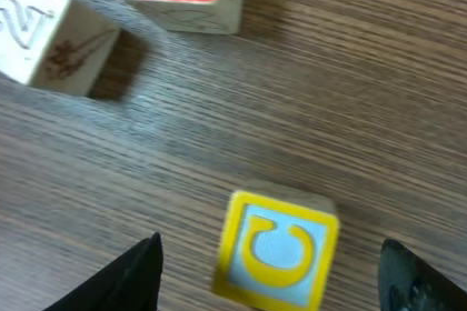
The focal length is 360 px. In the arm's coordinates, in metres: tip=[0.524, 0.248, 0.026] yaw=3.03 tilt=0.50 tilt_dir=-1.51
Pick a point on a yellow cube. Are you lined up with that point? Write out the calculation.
Yellow cube: at (281, 224)
Spot straight below the gripper: (269, 256)
Gap right in the picture ≈ 0.003 m
Gap up in the picture ≈ 0.008 m
Picture right, in the arm's axes = (cos(yaw), sin(yaw)) = (cos(3.03), sin(3.03)) = (-0.994, 0.111)
Picture up, in the arm's axes = (-sin(yaw), cos(yaw)) = (-0.111, -0.994)
Move = gap right * picture right + gap up * picture up = 0.003 * (-0.994, 0.111) + 0.008 * (-0.111, -0.994) = (-0.004, -0.008) m
Target = tip + move = (0.524, 0.248) + (-0.004, -0.008) = (0.520, 0.240) m
Length of the move = sqrt((-0.004)^2 + (-0.008)^2) = 0.009 m
Lined up (within 0.02 m)? 0.009 < 0.02, so yes
